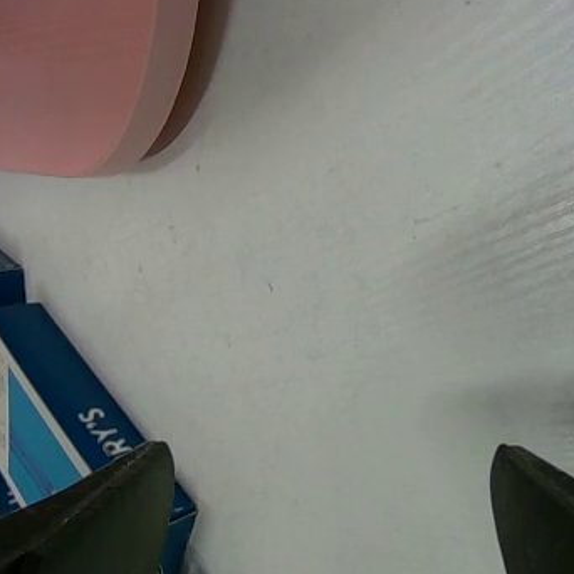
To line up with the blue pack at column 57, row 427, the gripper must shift left.
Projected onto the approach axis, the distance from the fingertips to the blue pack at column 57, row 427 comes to 0.111 m.
